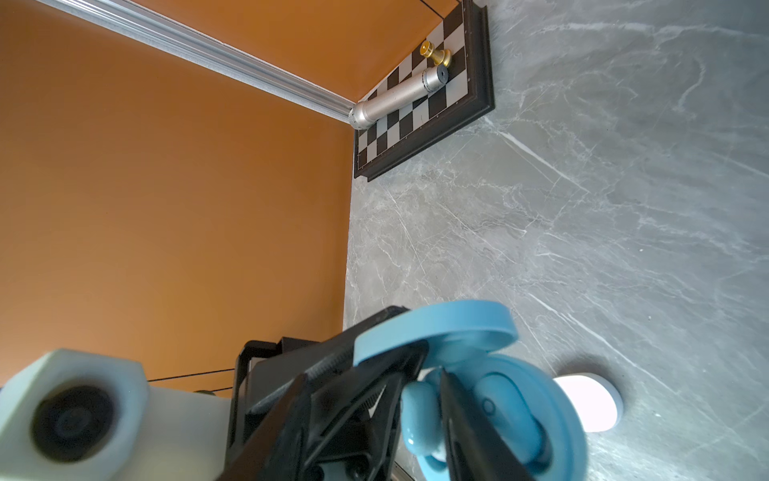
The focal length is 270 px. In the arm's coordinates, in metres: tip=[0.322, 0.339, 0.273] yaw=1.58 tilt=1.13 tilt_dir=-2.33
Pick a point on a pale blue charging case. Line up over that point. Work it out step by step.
Pale blue charging case: at (553, 421)
Where the gripper would land: (377, 388)
Error right in the picture ≈ 0.045 m
Error up in the picture ≈ 0.001 m
Picture right, in the arm's axes = (cos(yaw), sin(yaw)) = (cos(1.58), sin(1.58)) = (-0.009, 1.000)
Picture up, in the arm's axes = (-sin(yaw), cos(yaw)) = (-1.000, -0.009)
Move = error right × picture right + error up × picture up = 0.045 × (-0.009, 1.000) + 0.001 × (-1.000, -0.009) = (-0.001, 0.045) m
Goal = tip + move = (0.322, 0.339) + (-0.001, 0.045) = (0.321, 0.384) m
Distance to move = √((-0.001)² + 0.045²) = 0.045 m
Lined up to begin with (within 0.02 m)? 0.045 ≥ 0.02, so no
